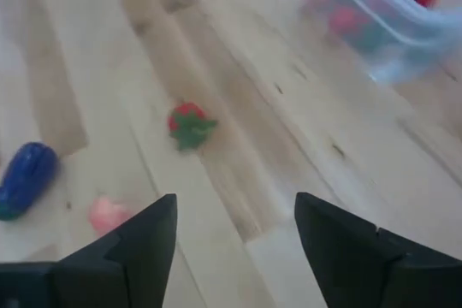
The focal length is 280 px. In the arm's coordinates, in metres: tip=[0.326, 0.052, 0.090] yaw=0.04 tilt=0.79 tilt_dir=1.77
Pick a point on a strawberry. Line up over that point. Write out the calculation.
Strawberry: at (191, 127)
Going straight down, the gripper lands at: (248, 239)
Error right in the image ≈ -0.042 m
Error up in the image ≈ 0.087 m
Image right, in the arm's axes = (cos(yaw), sin(yaw)) = (cos(0.04), sin(0.04)) = (0.999, 0.040)
Image up, in the arm's axes = (-sin(yaw), cos(yaw)) = (-0.040, 0.999)
Move = error right · image right + error up · image up = -0.042 · (0.999, 0.040) + 0.087 · (-0.040, 0.999) = (-0.045, 0.085) m
New position = tip + move = (0.326, 0.052) + (-0.045, 0.085) = (0.281, 0.137) m
Length of the move = √((-0.045)² + 0.085²) = 0.096 m
Already lined up (within 0.02 m)? 0.096 ≥ 0.02, so no
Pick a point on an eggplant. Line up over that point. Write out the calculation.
Eggplant: at (32, 170)
Going straight down, the gripper lands at: (248, 239)
Error right in the image ≈ -0.180 m
Error up in the image ≈ 0.056 m
Image right, in the arm's axes = (cos(yaw), sin(yaw)) = (cos(0.04), sin(0.04)) = (0.999, 0.040)
Image up, in the arm's axes = (-sin(yaw), cos(yaw)) = (-0.040, 0.999)
Move = error right · image right + error up · image up = -0.180 · (0.999, 0.040) + 0.056 · (-0.040, 0.999) = (-0.182, 0.049) m
New position = tip + move = (0.326, 0.052) + (-0.182, 0.049) = (0.144, 0.101) m
Length of the move = √((-0.182)² + 0.049²) = 0.188 m
Already lined up (within 0.02 m)? 0.188 ≥ 0.02, so no
